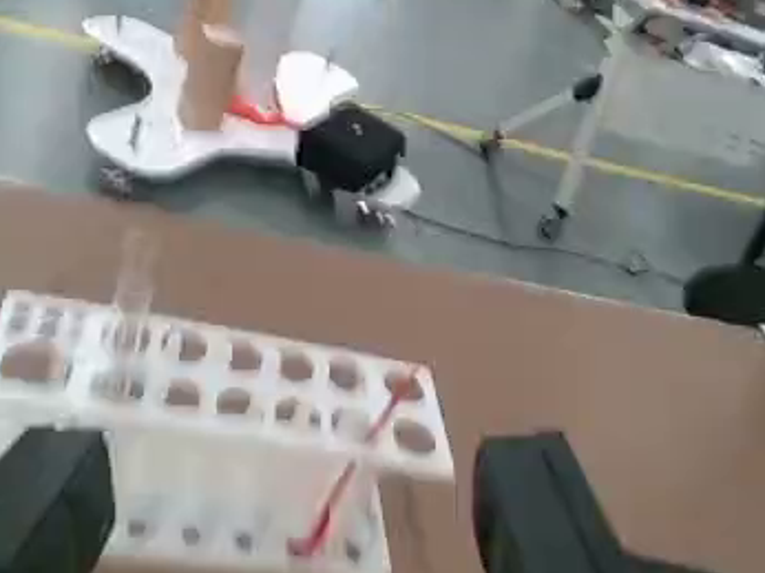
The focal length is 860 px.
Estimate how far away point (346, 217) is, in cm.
229.0
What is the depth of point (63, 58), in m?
2.50
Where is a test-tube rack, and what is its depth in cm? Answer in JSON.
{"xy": [231, 425], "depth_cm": 38.5}
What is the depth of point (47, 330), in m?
0.40
